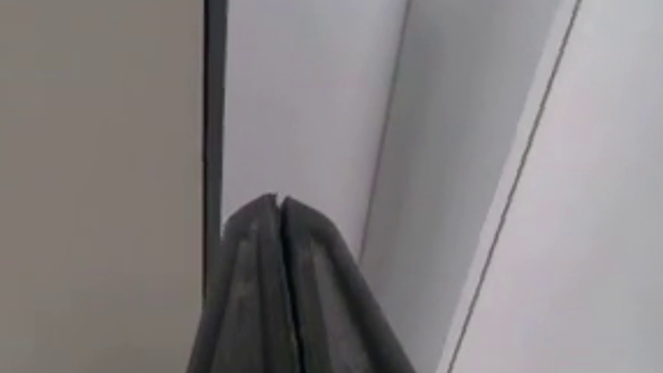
i need the depth for point (485, 265)
[mm] Reply in plain English.

Depth: 605 millimetres.

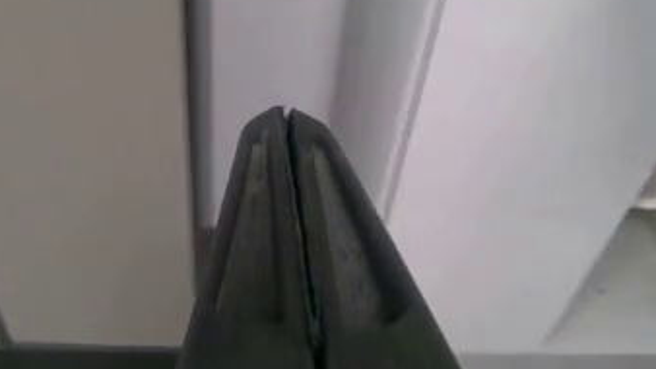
i need the depth for point (218, 47)
[mm] Reply in plain English.

Depth: 894 millimetres.

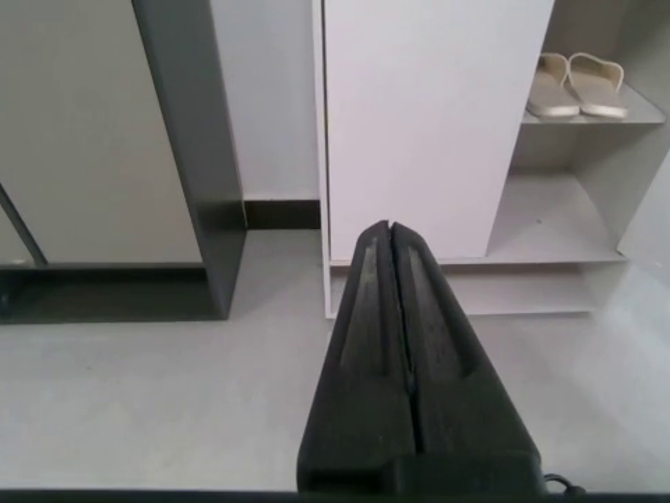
i need the depth for point (214, 115)
[mm] Reply in plain English.

Depth: 822 millimetres.

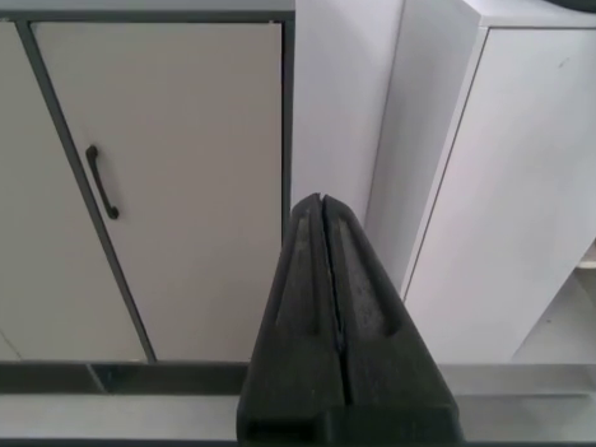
i need the depth for point (98, 236)
[mm] Reply in plain English.

Depth: 616 millimetres.

